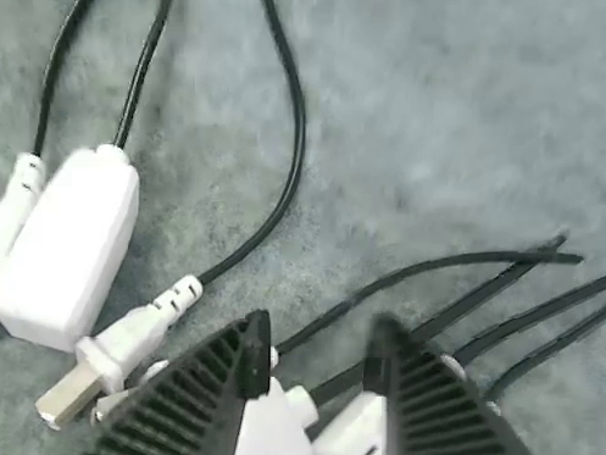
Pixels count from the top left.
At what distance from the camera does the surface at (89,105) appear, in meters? Around 0.18 m
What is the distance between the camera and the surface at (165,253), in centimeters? Around 17 cm
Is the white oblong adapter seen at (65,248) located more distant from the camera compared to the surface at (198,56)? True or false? False
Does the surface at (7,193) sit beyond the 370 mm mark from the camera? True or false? False
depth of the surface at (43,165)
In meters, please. Around 0.16 m
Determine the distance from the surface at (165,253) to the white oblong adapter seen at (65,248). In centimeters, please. Around 4 cm
